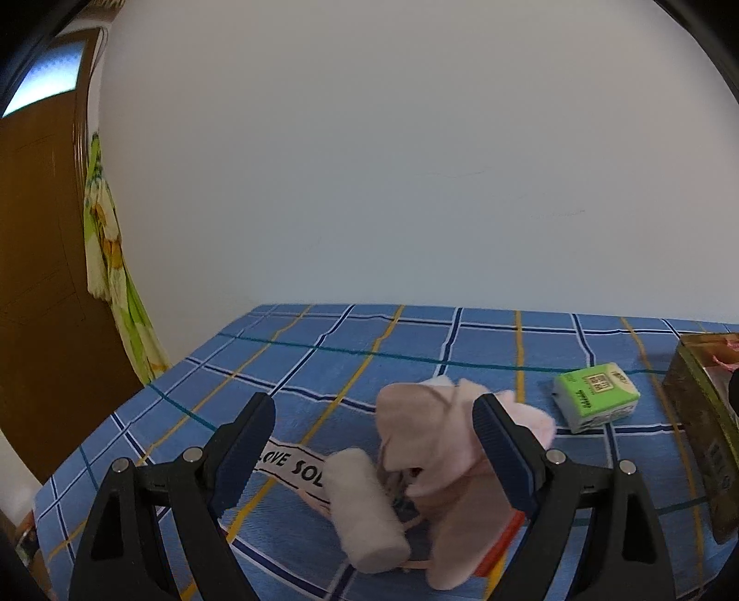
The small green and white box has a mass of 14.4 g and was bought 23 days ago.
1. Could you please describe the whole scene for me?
A table covered with a blue checked cloth stands against a plain pale wall, with a brown door and a yellow-green patterned fabric on the left. On the table are a white roll, a crumpled pale pink cloth, a strip with black lettering, a small green and white box, and part of a larger box at the right edge. Two dark gripper fingers reach in from the bottom of the view.
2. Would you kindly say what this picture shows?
The picture shows a gripper's dark fingers in front of a blue checked tabletop holding a white roll, a crumpled pink cloth, a small green and white box and a few other items.
3. How far off is the point at 399,157 from whoever took this picture?
31 cm
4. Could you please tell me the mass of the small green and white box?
The small green and white box has a mass of 14.4 g.
